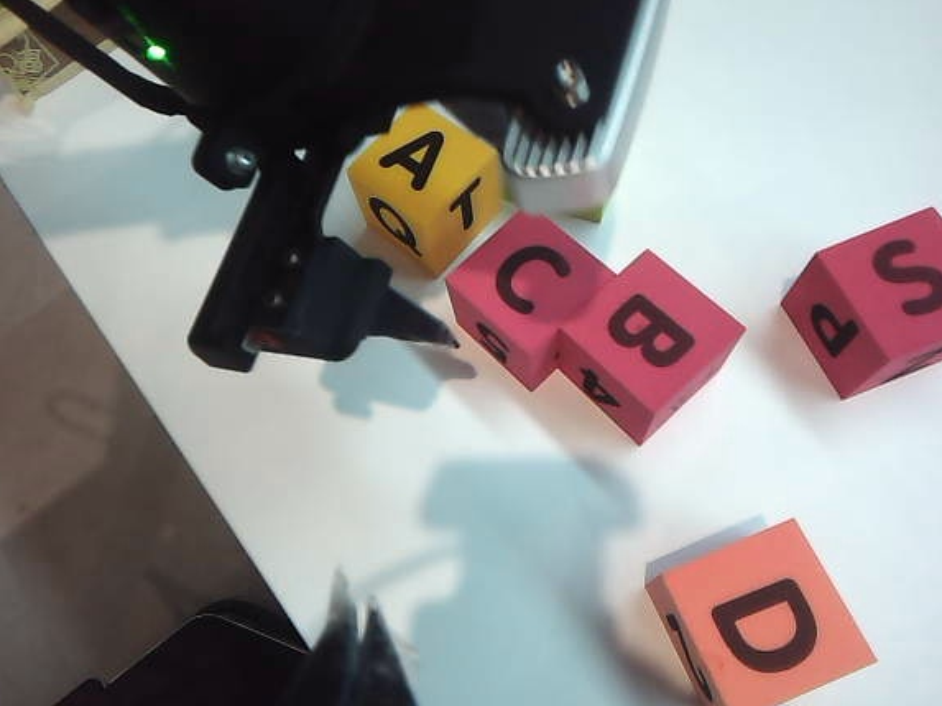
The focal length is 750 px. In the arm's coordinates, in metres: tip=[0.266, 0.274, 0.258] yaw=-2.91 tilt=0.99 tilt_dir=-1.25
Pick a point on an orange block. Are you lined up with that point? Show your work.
Orange block: at (760, 627)
Spot straight below the gripper: (484, 666)
Gap right in the picture: about 0.095 m
Gap up in the picture: about 0.012 m
Picture right, in the arm's axes = (cos(yaw), sin(yaw)) = (cos(-2.91), sin(-2.91)) = (-0.973, -0.230)
Picture up, in the arm's axes = (-sin(yaw), cos(yaw)) = (0.230, -0.973)
Move = gap right * picture right + gap up * picture up = 0.095 * (-0.973, -0.230) + 0.012 * (0.230, -0.973) = (-0.090, -0.034) m
New position = tip + move = (0.266, 0.274) + (-0.090, -0.034) = (0.176, 0.240) m
Distance to move = sqrt((-0.090)^2 + (-0.034)^2) = 0.096 m
Lined up (within 0.02 m)? 0.096 >= 0.02, so no
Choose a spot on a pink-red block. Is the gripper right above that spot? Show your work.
Pink-red block: at (867, 301)
Spot straight below the gripper: (484, 666)
Gap right in the picture: about 0.151 m
Gap up in the picture: about 0.130 m
Picture right, in the arm's axes = (cos(yaw), sin(yaw)) = (cos(-2.91), sin(-2.91)) = (-0.973, -0.230)
Picture up, in the arm's axes = (-sin(yaw), cos(yaw)) = (0.230, -0.973)
Move = gap right * picture right + gap up * picture up = 0.151 * (-0.973, -0.230) + 0.130 * (0.230, -0.973) = (-0.117, -0.161) m
New position = tip + move = (0.266, 0.274) + (-0.117, -0.161) = (0.149, 0.113) m
Distance to move = sqrt((-0.117)^2 + (-0.161)^2) = 0.199 m
Lined up (within 0.02 m)? 0.199 >= 0.02, so no
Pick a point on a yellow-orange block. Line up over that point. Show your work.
Yellow-orange block: at (424, 181)
Spot straight below the gripper: (484, 666)
Gap right in the picture: about -0.021 m
Gap up in the picture: about 0.197 m
Picture right, in the arm's axes = (cos(yaw), sin(yaw)) = (cos(-2.91), sin(-2.91)) = (-0.973, -0.230)
Picture up, in the arm's axes = (-sin(yaw), cos(yaw)) = (0.230, -0.973)
Move = gap right * picture right + gap up * picture up = -0.021 * (-0.973, -0.230) + 0.197 * (0.230, -0.973) = (0.066, -0.187) m
New position = tip + move = (0.266, 0.274) + (0.066, -0.187) = (0.332, 0.087) m
Distance to move = sqrt(0.066^2 + (-0.187)^2) = 0.198 m
Lined up before the move (within 0.02 m)? 0.198 >= 0.02, so no
